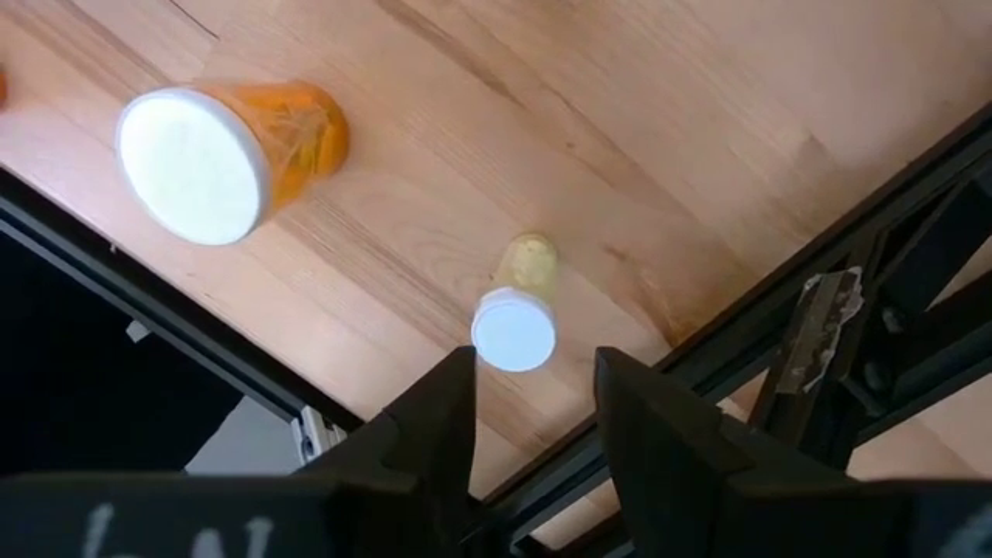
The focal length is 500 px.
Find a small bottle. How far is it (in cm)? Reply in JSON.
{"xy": [515, 318], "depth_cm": 14.9}
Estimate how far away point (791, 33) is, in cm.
16.0
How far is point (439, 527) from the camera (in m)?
0.066
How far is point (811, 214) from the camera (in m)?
0.184
